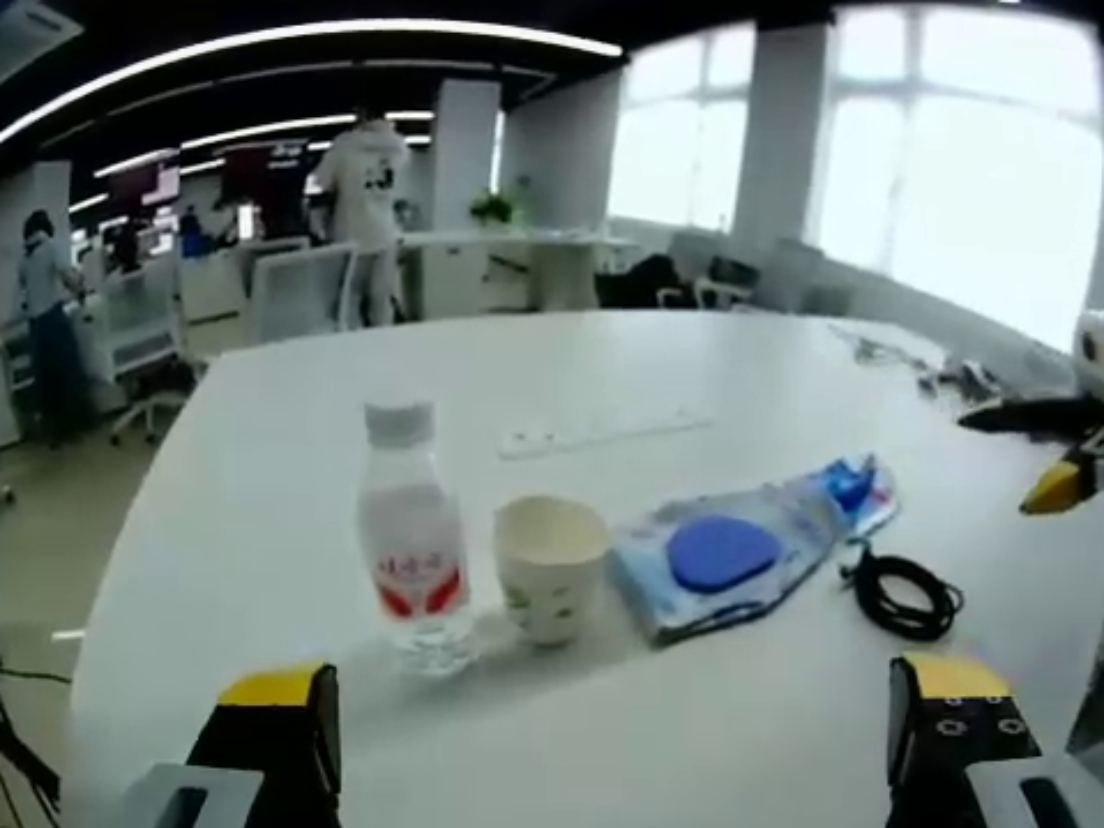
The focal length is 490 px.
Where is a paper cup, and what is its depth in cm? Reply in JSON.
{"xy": [552, 566], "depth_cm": 26.8}
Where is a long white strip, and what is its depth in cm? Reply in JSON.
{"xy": [602, 434], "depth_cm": 58.6}
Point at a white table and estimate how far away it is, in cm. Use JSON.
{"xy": [572, 815], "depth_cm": 20.6}
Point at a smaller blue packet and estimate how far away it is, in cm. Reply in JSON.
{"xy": [853, 492], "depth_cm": 47.7}
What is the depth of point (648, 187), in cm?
377.4
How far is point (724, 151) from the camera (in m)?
2.956
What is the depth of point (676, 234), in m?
3.048
